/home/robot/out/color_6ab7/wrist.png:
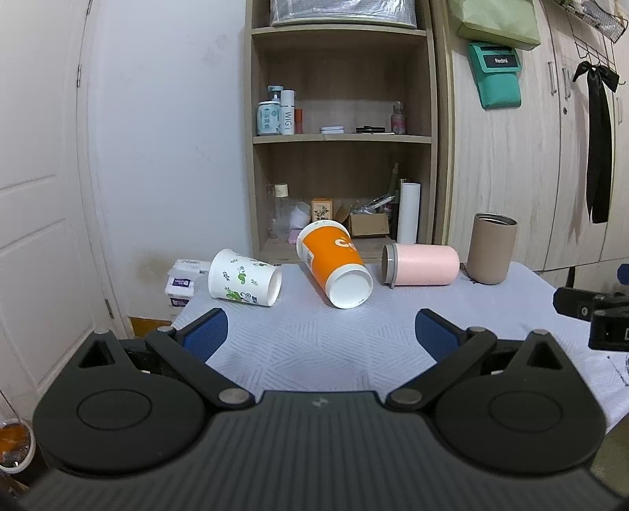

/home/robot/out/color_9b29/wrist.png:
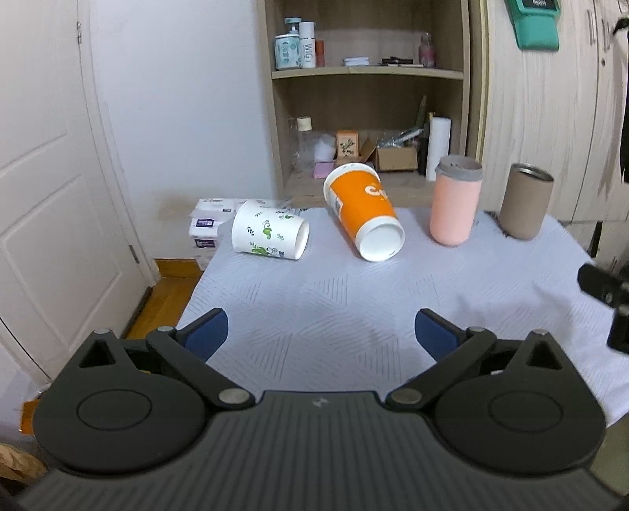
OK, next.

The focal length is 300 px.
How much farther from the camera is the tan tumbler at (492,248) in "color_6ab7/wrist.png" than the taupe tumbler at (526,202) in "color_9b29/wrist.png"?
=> 0.052 m
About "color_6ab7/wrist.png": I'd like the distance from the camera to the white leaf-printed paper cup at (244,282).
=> 0.357 m
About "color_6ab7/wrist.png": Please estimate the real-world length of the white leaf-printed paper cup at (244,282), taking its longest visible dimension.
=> 0.100 m
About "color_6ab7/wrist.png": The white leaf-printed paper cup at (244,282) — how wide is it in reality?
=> 0.060 m
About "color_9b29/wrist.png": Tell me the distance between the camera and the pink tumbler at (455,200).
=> 0.342 m
